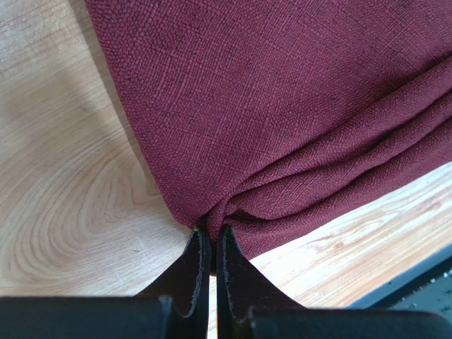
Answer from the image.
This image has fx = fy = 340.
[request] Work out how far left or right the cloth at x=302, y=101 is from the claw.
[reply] right 3.4 cm
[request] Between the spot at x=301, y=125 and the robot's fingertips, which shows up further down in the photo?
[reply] the robot's fingertips
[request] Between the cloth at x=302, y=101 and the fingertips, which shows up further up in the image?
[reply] the cloth at x=302, y=101
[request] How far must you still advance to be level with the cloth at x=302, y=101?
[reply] about 3.0 cm
